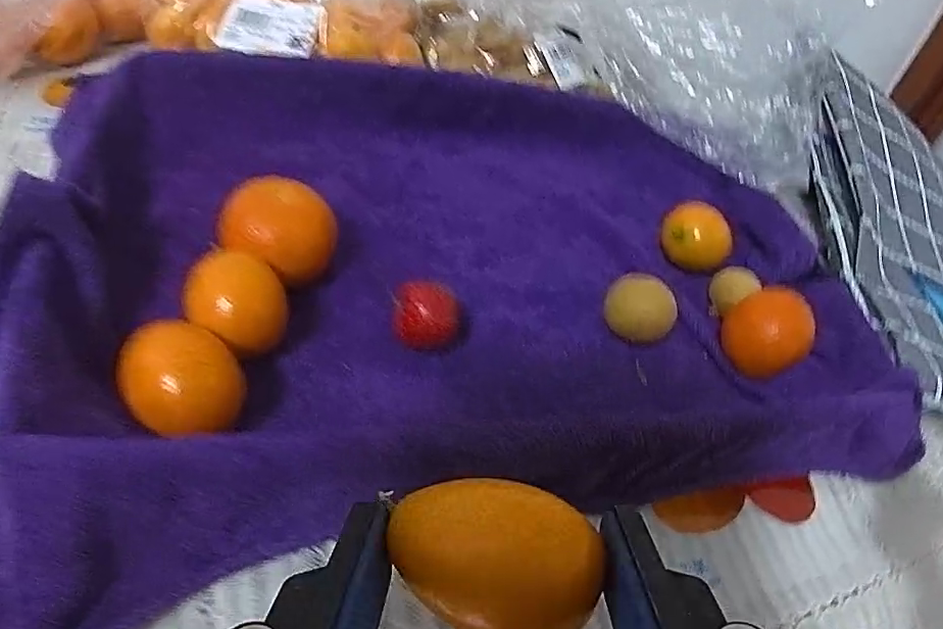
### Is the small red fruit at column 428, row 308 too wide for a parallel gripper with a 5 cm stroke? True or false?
False

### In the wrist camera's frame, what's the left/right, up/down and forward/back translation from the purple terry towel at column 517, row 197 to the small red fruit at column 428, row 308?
Left by 3.2 cm / down by 5.9 cm / back by 8.7 cm

